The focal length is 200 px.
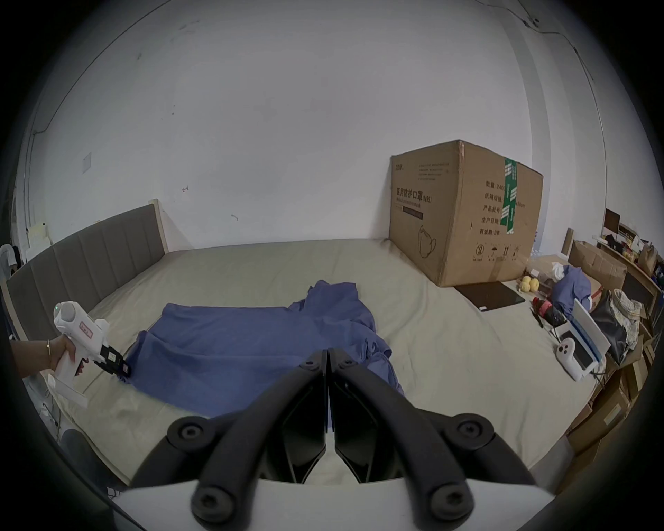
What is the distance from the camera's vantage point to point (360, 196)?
1.066 m

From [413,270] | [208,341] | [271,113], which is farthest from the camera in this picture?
[271,113]

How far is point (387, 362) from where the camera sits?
33.9 centimetres

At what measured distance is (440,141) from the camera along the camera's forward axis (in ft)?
3.004

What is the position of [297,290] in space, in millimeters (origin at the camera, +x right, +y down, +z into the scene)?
(-110, 78, 620)

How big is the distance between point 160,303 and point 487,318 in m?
1.078

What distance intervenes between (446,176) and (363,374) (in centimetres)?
67.1

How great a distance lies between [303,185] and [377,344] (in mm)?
919

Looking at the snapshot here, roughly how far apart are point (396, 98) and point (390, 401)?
4.257 ft

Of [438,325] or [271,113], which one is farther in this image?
[271,113]

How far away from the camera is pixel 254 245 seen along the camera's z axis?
1.062 metres

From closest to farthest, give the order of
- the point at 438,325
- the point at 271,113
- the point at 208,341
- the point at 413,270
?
the point at 208,341 → the point at 438,325 → the point at 413,270 → the point at 271,113

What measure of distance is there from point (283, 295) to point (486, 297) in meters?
0.688

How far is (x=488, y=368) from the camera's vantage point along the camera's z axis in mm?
301

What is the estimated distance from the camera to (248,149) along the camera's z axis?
0.903m

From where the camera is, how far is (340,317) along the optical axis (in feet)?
1.538

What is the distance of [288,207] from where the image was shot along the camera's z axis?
106.3cm

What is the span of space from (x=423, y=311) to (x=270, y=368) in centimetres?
41.8

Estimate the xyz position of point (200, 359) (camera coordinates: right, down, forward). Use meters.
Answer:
(-0.294, 0.207, 0.341)

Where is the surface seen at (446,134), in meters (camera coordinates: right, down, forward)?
(0.703, -0.803, 0.894)

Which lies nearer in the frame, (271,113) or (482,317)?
(482,317)

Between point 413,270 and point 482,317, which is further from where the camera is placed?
point 413,270

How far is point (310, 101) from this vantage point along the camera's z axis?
0.811m
